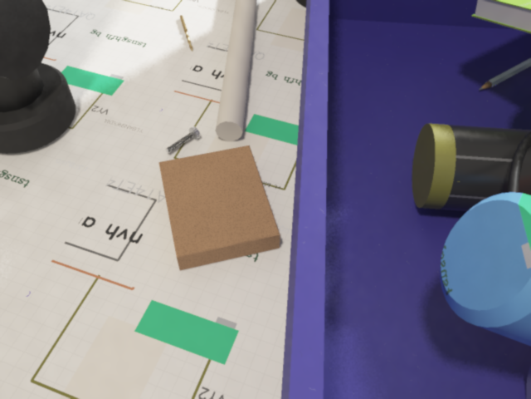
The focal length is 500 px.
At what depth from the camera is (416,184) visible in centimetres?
42.1

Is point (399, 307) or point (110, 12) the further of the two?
point (110, 12)

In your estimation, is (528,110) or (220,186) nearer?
(220,186)

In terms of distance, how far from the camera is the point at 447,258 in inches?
9.85

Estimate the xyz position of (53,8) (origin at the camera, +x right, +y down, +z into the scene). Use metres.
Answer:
(-0.254, -0.228, 0.602)

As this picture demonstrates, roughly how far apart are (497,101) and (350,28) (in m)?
0.182

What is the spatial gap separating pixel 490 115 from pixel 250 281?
0.965 ft

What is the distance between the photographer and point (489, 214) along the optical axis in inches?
9.35

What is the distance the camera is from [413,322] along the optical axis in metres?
0.358

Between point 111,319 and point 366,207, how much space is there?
219 mm

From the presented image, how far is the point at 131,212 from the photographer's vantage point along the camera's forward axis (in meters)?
0.419

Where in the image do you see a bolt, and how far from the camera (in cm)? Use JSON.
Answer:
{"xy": [192, 134], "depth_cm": 46.4}

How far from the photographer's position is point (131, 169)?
1.467 feet

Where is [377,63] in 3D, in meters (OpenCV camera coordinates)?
(0.120, -0.145, 0.539)

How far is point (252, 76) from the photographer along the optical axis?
0.529m

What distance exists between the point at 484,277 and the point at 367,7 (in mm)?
430

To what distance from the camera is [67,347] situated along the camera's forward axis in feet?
1.141

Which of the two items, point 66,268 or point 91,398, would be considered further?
point 66,268
